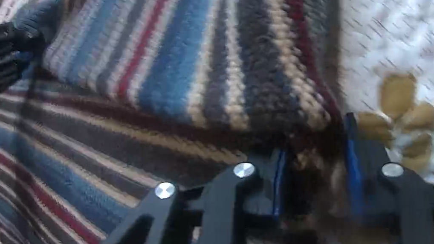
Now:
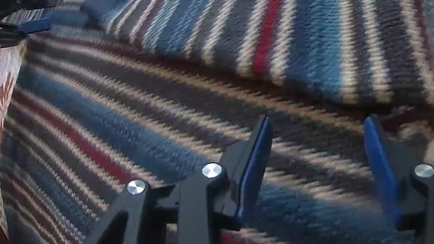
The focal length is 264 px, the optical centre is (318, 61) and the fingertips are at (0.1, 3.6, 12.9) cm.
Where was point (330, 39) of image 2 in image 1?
[191, 47]
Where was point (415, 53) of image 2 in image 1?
[282, 57]
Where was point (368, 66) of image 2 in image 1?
[224, 80]
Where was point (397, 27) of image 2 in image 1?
[259, 22]
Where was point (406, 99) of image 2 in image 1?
[276, 125]
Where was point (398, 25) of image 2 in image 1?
[260, 19]
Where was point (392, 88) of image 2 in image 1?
[249, 112]
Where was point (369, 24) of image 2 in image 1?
[230, 21]
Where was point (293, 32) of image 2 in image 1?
[163, 46]
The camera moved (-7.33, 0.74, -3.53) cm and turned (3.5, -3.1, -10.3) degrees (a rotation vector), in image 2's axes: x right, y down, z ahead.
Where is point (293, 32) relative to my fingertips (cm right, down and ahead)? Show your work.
Match in image 1: (163, 46)
Lens distortion: too large to triangulate
Depth: about 18.6 cm
Right of the camera = (x - centre x) * depth / focal length = (293 - 318) * 18.6 / 264 = -1.8 cm
Down from the camera = (y - centre y) * depth / focal length = (32 - 61) * 18.6 / 264 = -2.0 cm
Offset = (right, down, depth) - fingertips = (-1.8, -2.0, 18.6) - (0.1, 3.6, 12.9) = (-1.9, -5.6, 5.7) cm
Would the fingertips close on that exact spot? no
